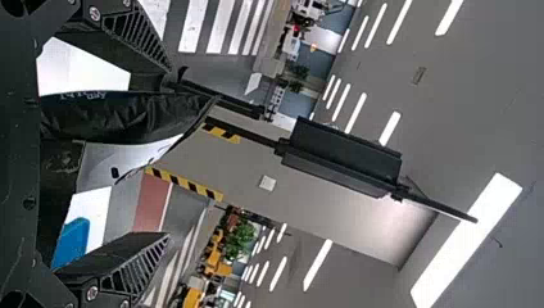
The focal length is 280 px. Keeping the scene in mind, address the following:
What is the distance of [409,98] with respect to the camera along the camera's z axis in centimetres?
378.5

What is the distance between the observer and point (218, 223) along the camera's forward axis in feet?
24.130

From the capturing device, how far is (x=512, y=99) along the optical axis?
2.071 m

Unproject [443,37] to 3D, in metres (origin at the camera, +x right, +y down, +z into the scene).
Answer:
(2.138, -1.437, 3.448)

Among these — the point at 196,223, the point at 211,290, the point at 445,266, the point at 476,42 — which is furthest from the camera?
the point at 211,290

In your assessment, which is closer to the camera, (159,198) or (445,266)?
(445,266)

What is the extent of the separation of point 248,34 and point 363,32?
4424mm

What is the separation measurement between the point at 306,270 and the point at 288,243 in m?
1.125

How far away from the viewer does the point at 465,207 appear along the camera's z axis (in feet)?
7.014

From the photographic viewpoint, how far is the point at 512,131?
6.455 feet

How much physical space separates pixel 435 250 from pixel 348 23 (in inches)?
324.17

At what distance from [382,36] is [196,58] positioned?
16.140 feet

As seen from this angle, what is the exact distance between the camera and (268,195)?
8.215 feet

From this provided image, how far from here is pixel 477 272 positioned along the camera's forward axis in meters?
1.815

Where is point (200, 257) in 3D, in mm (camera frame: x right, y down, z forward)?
(-1879, 2751, 7243)

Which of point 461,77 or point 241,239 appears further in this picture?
point 241,239

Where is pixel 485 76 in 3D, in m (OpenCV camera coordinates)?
(1.902, -0.680, 2.455)

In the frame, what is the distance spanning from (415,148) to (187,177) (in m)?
2.514

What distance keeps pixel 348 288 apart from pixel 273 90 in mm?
6663

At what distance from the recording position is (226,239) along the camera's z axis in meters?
7.441

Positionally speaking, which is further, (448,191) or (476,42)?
(476,42)

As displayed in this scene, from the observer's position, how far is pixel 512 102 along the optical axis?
2065 millimetres

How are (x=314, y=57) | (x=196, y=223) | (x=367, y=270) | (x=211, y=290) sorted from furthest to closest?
(x=314, y=57) → (x=211, y=290) → (x=196, y=223) → (x=367, y=270)
